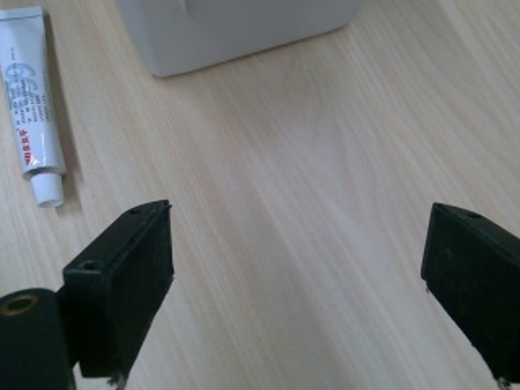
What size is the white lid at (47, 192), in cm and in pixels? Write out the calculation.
Physical span ~ 1.9 cm
Opposite edges: (45, 172), (49, 206)
Apparent span = sqrt((49 - 45)**2 + (206 - 172)**2) = 34 px
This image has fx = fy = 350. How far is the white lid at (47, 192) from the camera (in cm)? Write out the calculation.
Depth = focal length * physical span / apparent span = 350 * 1.9 / 34 = 19.6 cm
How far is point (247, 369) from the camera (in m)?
0.20
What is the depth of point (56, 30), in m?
0.23
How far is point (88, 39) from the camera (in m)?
0.23
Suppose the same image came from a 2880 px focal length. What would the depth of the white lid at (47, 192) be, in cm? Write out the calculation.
Depth = focal length * physical span / apparent span = 2880 * 1.9 / 34 = 160.9 cm
